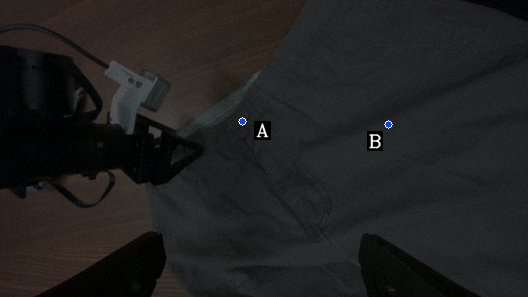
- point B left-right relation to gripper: right
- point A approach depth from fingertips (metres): 0.304
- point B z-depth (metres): 0.325
